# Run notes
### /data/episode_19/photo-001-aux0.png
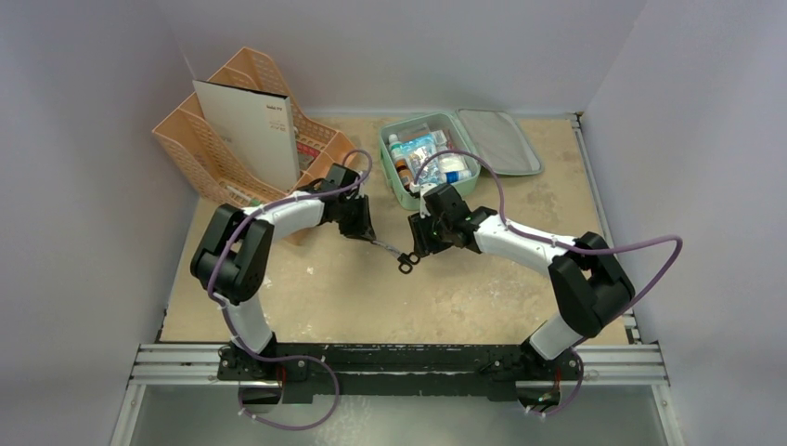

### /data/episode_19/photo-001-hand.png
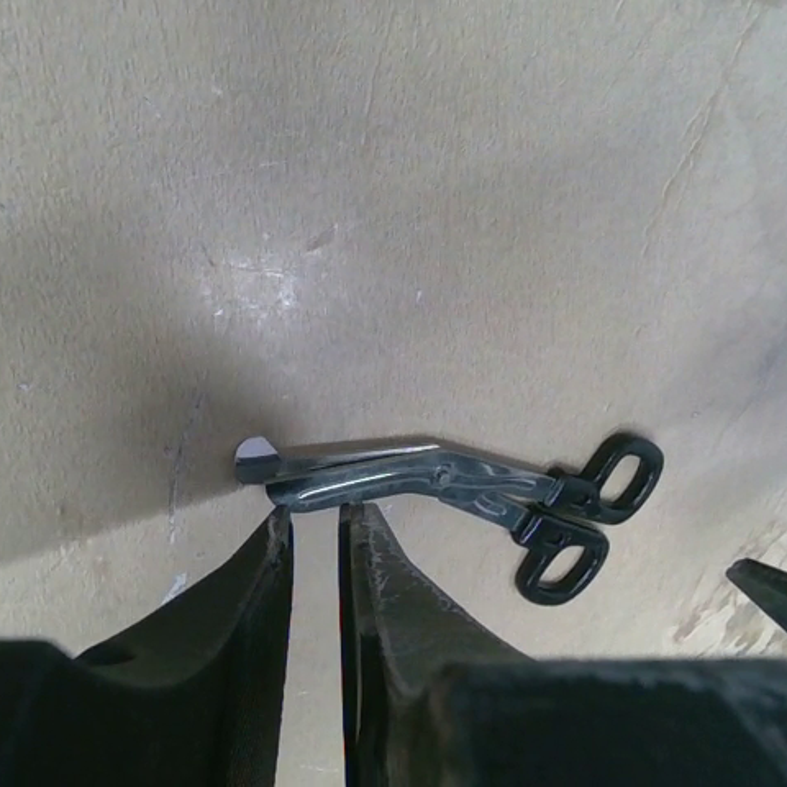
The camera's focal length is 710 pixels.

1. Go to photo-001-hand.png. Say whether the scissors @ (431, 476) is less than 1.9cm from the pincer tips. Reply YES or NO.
NO.
